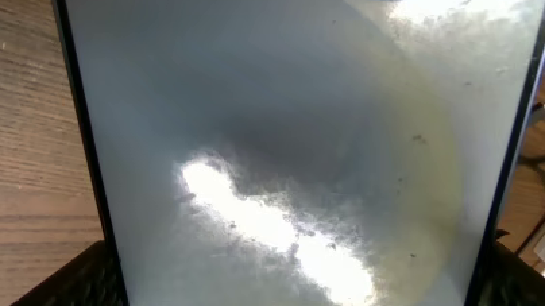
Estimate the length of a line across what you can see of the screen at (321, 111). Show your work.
Actual size: about 7.6 cm
Edge pixels: (78, 111), (529, 111)
Size in pixels = 529 - 78 = 451 px
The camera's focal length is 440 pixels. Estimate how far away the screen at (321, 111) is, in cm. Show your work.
Depth = focal length * actual size / size in pixels = 440 * 7.6 / 451 = 7.4 cm
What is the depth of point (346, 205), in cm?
8.1
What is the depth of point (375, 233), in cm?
8.4
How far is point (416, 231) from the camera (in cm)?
8.4
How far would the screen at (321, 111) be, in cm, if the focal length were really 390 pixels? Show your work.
Depth = focal length * actual size / size in pixels = 390 * 7.6 / 451 = 6.6 cm
